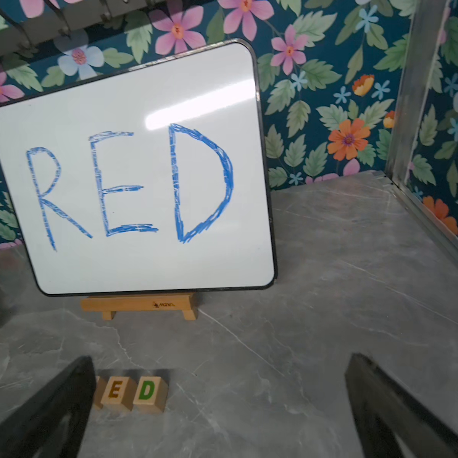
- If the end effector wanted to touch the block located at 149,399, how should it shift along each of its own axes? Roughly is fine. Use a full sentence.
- Seen from the gripper's frame, the fingertips reach the block located at 149,399 by moving 80mm to the left, 233mm down and 128mm forward.
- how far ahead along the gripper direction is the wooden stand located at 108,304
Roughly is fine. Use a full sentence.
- Along the tool axis, the wooden stand located at 108,304 sits beyond the tool tip by 247mm.
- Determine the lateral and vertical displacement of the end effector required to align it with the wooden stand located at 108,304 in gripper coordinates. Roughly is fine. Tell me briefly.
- Shift 168mm to the left and 201mm down.
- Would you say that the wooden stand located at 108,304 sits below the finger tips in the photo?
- No.
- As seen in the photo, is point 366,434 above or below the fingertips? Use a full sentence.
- In the photo, point 366,434 is below the fingertips.
